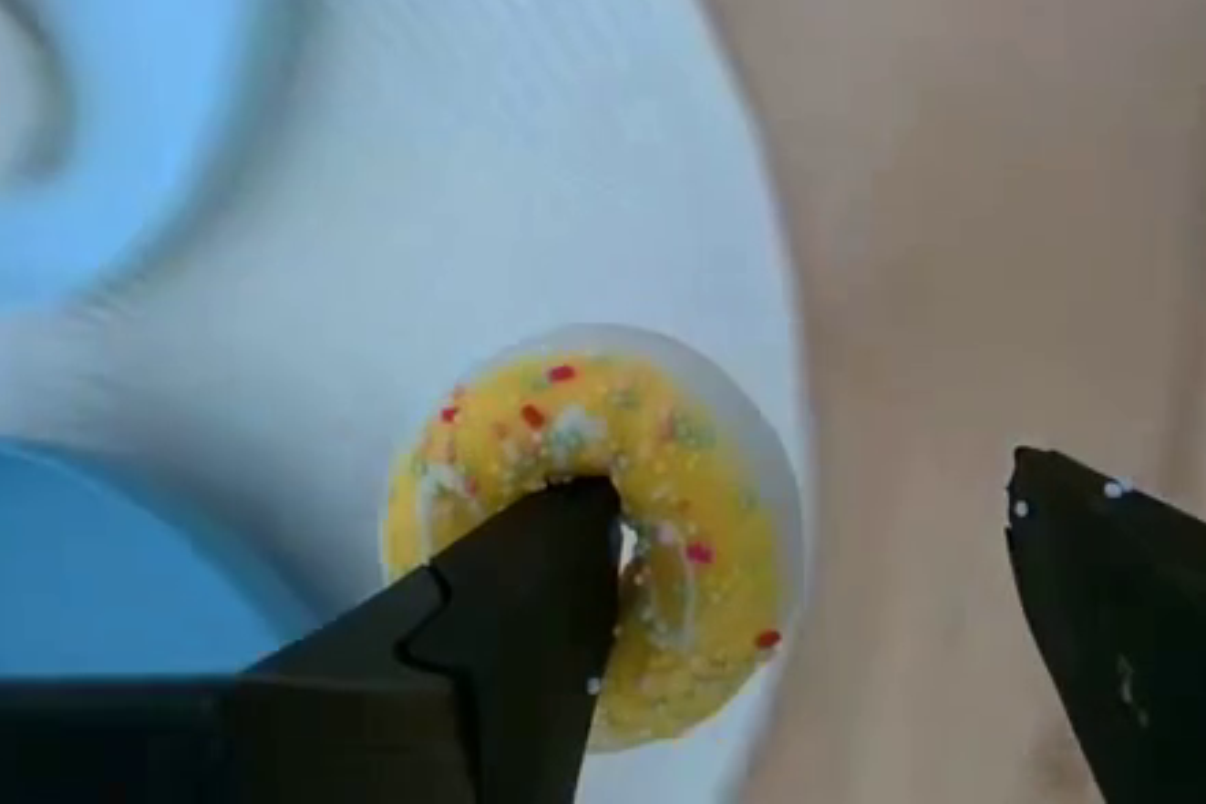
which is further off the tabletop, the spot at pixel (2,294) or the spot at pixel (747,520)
spot at pixel (747,520)
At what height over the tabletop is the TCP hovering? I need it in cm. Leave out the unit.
7.2
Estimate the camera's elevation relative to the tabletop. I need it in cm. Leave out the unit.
17.4
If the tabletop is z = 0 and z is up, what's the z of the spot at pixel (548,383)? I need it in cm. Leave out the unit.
8.8
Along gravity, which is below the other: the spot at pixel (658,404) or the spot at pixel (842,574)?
spot at pixel (842,574)
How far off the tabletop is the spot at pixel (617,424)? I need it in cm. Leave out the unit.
8.9
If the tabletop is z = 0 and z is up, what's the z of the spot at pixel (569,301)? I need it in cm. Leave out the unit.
0.0
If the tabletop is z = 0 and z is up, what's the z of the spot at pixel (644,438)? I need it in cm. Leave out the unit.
8.8
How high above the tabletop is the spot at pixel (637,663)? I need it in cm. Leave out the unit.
9.1
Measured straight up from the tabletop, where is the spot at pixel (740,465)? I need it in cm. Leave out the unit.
8.3
